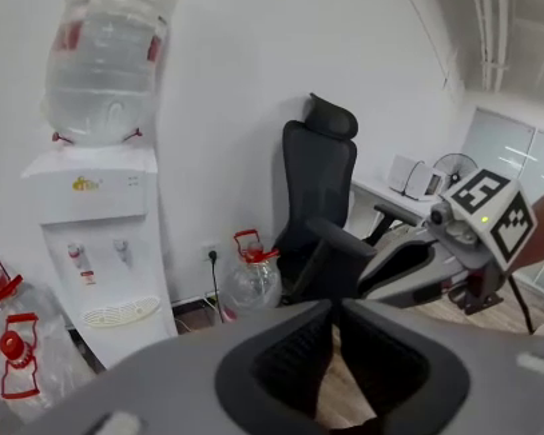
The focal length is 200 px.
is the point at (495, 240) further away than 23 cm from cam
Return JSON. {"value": false}
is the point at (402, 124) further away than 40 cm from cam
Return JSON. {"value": true}
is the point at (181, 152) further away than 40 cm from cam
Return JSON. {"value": true}
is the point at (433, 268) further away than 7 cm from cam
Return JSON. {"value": true}
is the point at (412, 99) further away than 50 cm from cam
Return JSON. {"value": true}
